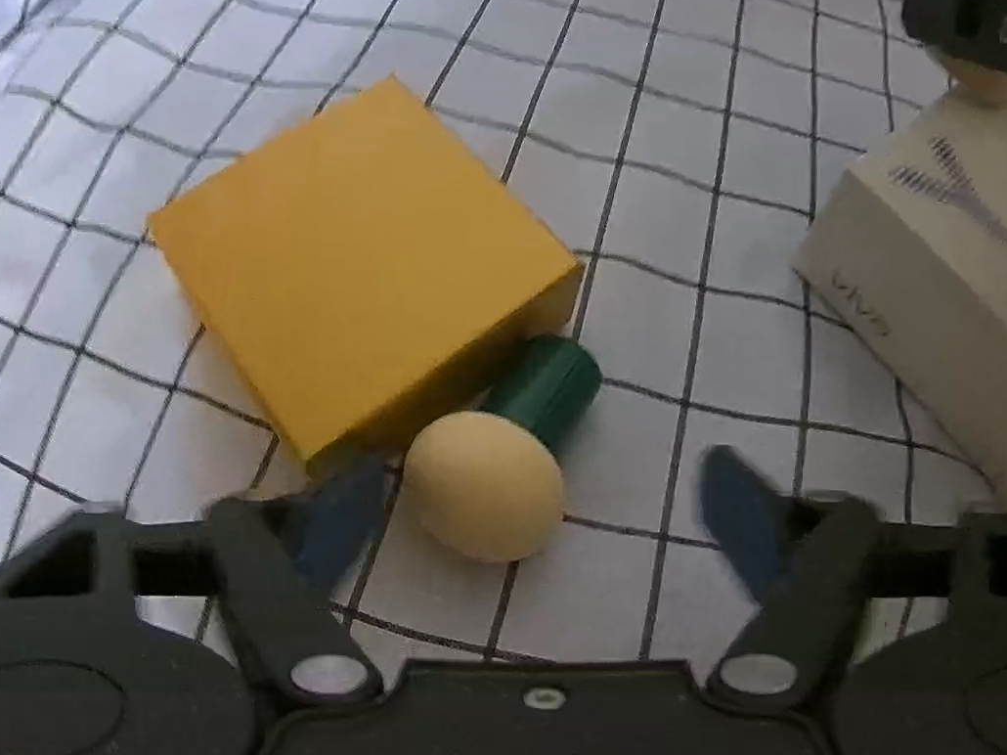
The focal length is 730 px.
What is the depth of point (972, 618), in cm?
6.1
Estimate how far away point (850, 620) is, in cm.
6.6
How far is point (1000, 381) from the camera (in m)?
0.17
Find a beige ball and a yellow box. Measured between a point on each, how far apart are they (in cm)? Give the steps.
Beige ball: at (483, 488), depth ~ 15.3 cm
Yellow box: at (358, 263), depth ~ 17.2 cm
Offset in the image plane ~ 5.8 cm
Depth offset = 17.2 - 15.3 = 1.9 cm
Straight-line distance = sqrt(offset in the image plane**2 + depth offset**2) = sqrt(5.8**2 + 1.9**2) = 6.1 cm
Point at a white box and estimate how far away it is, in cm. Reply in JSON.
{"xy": [972, 249], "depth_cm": 17.0}
